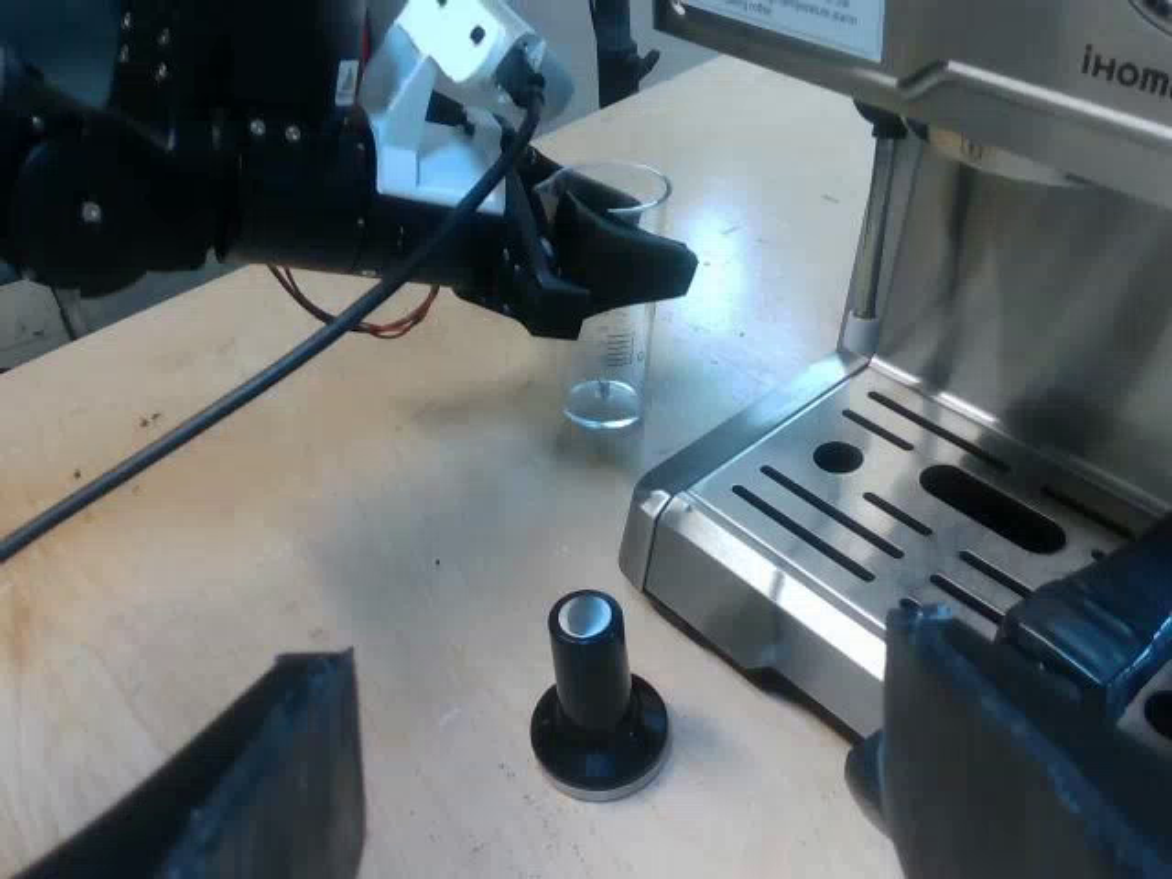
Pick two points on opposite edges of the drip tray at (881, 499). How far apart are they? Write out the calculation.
Actual size ≈ 13.7 cm
Opposite edges: (721, 651), (1008, 438)
Size in the image = √((1008 - 721)² + (651 - 438)²) = 357 px
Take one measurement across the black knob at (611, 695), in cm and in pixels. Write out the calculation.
Actual size ≈ 4.2 cm
Opposite edges: (542, 695), (658, 695)
Size in the image = 658 - 542 = 116 px
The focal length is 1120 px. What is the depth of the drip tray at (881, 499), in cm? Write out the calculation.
Depth = focal length · actual size / size in the image = 1120 · 13.7 / 357 = 43.0 cm
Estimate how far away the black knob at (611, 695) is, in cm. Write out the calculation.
Depth = focal length · actual size / size in the image = 1120 · 4.2 / 116 = 40.6 cm
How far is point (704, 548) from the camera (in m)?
0.405
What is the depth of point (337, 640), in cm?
45.5
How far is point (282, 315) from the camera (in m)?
0.635
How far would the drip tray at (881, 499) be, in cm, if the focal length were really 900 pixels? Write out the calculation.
Depth = focal length · actual size / size in the image = 900 · 13.7 / 357 = 34.5 cm
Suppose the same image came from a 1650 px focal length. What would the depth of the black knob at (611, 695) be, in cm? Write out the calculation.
Depth = focal length · actual size / size in the image = 1650 · 4.2 / 116 = 59.7 cm
